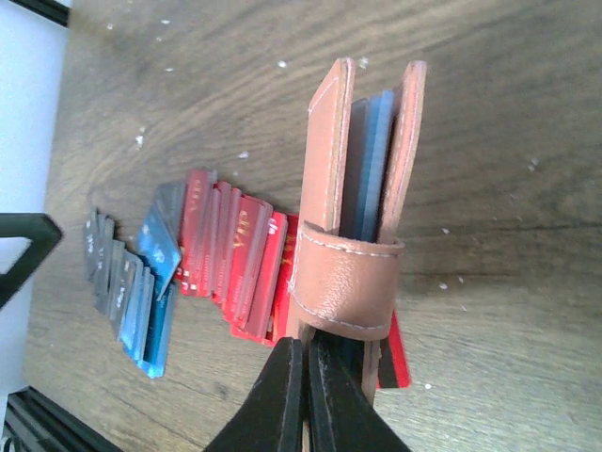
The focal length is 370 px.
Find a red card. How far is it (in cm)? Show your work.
Location: (260, 310)
Edges: (252, 334), (279, 213)
Apparent size = sqrt((279 - 252)**2 + (334 - 213)**2) = 124 px
Actual size ~ 8.5 cm
Depth = focal length * actual size / apparent size = 370 * 8.5 / 124 = 25.4 cm
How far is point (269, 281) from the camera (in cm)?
24.5
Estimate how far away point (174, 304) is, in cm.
33.3
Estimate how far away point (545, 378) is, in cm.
14.9
